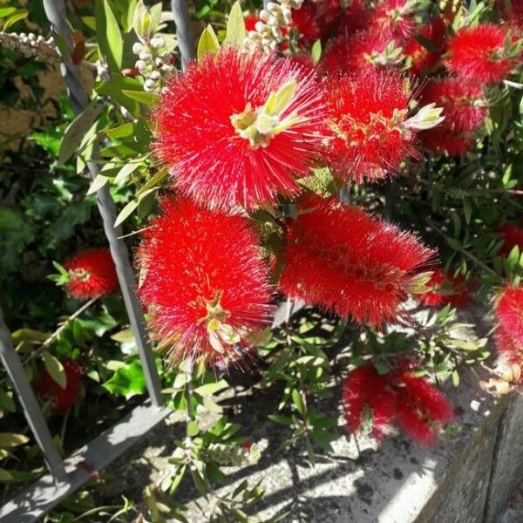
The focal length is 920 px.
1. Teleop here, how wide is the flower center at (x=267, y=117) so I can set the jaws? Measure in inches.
Approximately 0.6 inches.
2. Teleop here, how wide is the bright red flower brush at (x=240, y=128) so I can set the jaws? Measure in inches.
Approximately 2.5 inches.
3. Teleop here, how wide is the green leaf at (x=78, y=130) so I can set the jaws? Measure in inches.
Approximately 0.3 inches.
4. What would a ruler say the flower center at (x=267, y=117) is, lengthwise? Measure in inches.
Probably 1.0 inches.
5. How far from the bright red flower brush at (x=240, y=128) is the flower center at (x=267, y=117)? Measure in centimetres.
It comes to 1.9 centimetres.
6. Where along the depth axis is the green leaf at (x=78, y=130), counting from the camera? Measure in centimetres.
About 43.5 centimetres from the camera.
